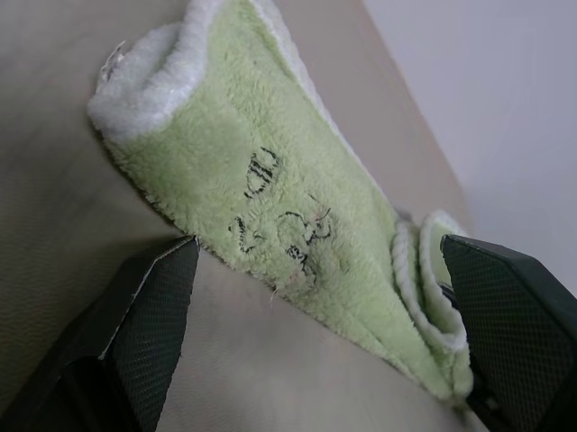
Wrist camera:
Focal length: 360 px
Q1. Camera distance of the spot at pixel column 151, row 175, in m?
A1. 0.090 metres

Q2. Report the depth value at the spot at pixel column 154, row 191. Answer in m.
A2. 0.094 metres

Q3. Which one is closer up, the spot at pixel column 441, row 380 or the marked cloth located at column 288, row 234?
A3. The marked cloth located at column 288, row 234

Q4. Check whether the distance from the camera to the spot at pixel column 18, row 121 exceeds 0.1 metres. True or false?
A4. False

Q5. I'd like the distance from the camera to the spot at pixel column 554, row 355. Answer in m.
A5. 0.060 metres

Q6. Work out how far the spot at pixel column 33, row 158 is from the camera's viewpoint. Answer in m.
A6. 0.074 metres

